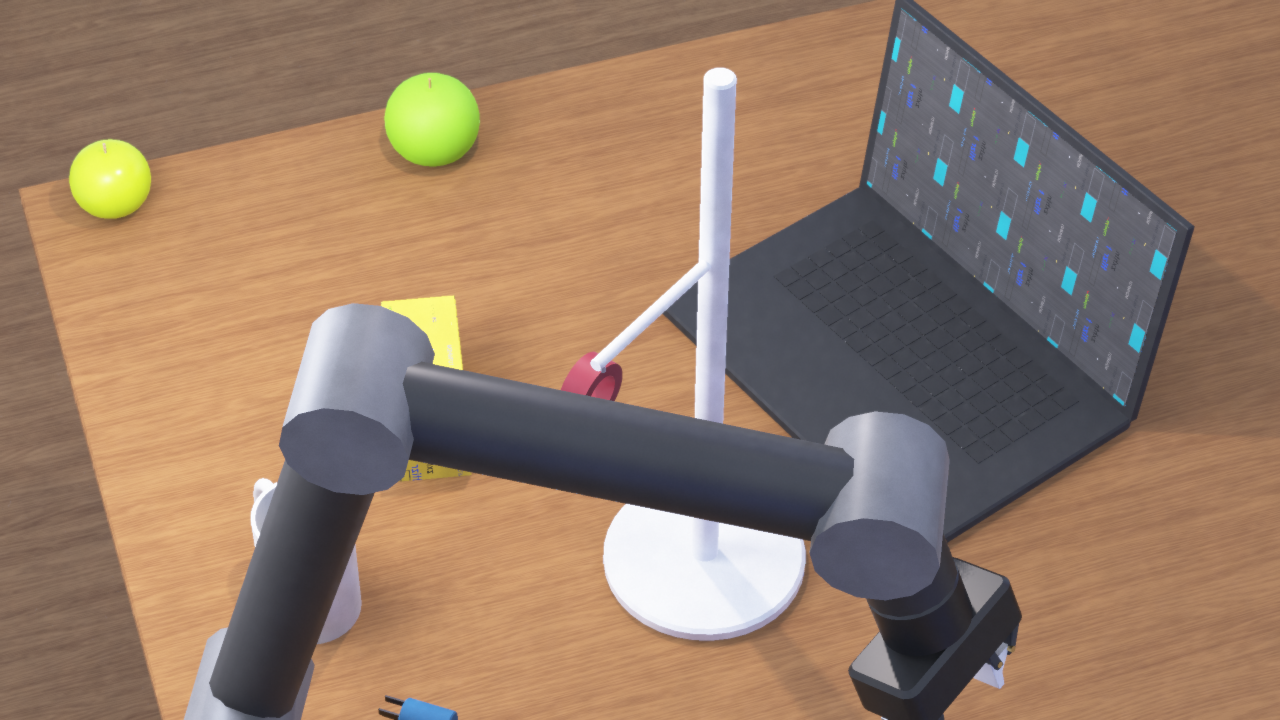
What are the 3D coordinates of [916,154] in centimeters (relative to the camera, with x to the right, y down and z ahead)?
(23.6, -17.5, 253.8)

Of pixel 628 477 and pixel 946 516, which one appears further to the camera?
pixel 946 516

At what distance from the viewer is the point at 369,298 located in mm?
2545

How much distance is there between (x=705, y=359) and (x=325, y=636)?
384 mm

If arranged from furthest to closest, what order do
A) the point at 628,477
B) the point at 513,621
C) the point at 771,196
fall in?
the point at 771,196 → the point at 513,621 → the point at 628,477

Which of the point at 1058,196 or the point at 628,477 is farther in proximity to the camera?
the point at 1058,196

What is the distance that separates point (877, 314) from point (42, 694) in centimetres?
124.1

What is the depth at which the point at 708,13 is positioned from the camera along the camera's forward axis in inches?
160.42

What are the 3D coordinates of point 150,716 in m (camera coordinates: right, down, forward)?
(-0.541, 0.394, 3.287)

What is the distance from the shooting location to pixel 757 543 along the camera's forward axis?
2350 millimetres

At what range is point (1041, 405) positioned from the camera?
2.449m

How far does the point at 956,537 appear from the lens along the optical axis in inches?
93.40

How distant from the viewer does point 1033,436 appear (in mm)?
2428

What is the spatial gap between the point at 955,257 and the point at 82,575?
4.278 feet

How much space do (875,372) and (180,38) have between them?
181.9 cm

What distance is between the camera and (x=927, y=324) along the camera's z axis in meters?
2.510

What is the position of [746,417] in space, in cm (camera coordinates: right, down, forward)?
(8.8, 4.8, 245.6)

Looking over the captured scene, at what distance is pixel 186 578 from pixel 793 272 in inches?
23.10

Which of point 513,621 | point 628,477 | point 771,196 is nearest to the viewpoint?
point 628,477

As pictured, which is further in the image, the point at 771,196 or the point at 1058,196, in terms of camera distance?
the point at 771,196

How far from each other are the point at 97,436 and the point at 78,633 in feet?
3.196

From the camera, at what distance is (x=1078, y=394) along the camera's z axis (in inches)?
96.81

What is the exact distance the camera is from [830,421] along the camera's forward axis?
7.999 feet
